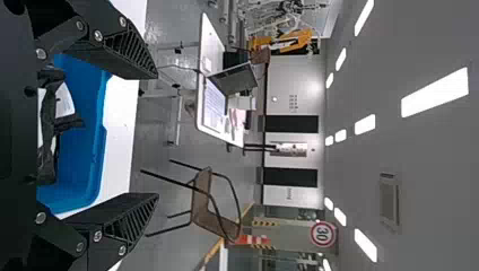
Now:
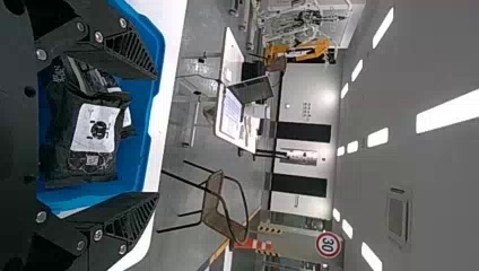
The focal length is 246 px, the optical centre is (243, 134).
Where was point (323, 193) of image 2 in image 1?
[315, 184]
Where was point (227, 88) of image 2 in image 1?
[207, 78]
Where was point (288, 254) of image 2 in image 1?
[284, 246]
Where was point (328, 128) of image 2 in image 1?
[315, 118]
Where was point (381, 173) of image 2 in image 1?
[370, 159]
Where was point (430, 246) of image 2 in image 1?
[422, 228]
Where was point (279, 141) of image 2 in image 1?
[268, 135]
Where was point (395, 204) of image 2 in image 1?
[386, 189]
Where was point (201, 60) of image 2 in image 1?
[178, 50]
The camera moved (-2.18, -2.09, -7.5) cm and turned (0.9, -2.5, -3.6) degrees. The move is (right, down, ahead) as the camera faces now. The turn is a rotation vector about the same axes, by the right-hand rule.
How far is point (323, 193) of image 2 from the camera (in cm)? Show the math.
Match in image 1: (315, 184)
Lens distortion: small
Corrected for the turn = (315, 184) rotated by (-0.9, 2.5, 3.6) degrees = (324, 194)
Disparity in x = 324 − 323 = 1 px, too small to triangulate
Depth by eye ≈ 869.1 cm
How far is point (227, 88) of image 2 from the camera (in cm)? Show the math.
Match in image 1: (207, 78)
Lens distortion: small
Corrected for the turn = (207, 78) rotated by (-0.9, 2.5, 3.6) degrees = (221, 81)
Disparity in y = 81 − 88 = -7 px, too small to triangulate
Depth by eye ≈ 132.3 cm
